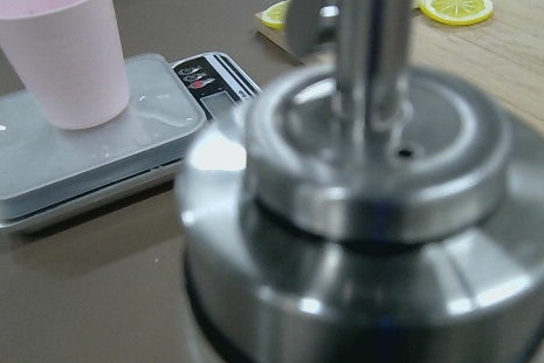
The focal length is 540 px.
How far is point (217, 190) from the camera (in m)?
0.18
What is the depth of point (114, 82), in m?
0.35
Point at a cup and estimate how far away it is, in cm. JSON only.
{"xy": [53, 22], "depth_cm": 30.4}
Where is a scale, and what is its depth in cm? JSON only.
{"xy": [42, 173], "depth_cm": 33.1}
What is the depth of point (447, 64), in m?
0.42
